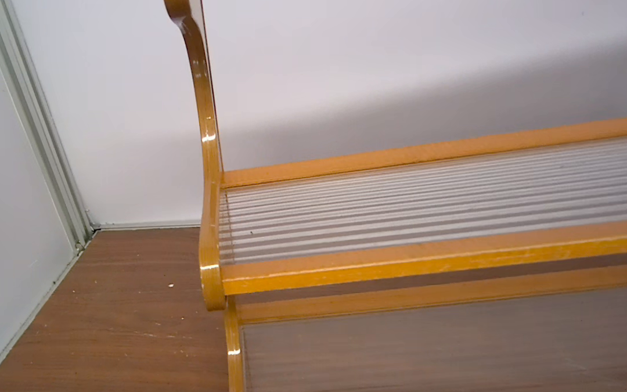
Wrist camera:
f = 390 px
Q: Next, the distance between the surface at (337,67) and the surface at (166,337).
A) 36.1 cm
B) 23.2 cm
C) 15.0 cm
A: A
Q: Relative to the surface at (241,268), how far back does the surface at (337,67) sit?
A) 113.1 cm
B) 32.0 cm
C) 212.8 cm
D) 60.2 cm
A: B
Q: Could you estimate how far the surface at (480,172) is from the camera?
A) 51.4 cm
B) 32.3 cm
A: B
